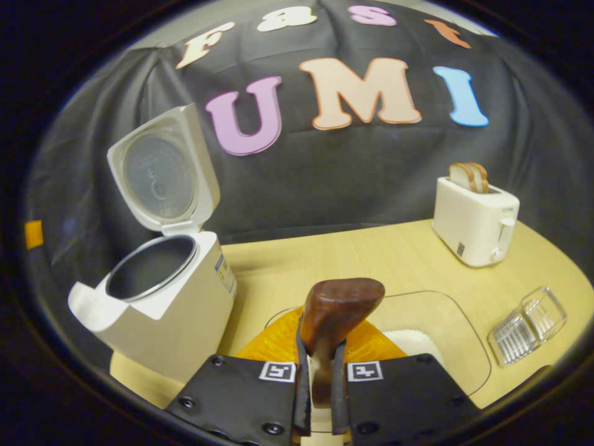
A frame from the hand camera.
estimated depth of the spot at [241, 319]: 30.3 centimetres
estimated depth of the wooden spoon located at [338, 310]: 6.7 centimetres
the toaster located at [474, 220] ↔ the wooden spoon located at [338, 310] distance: 36.4 centimetres
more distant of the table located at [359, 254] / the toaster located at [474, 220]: the table
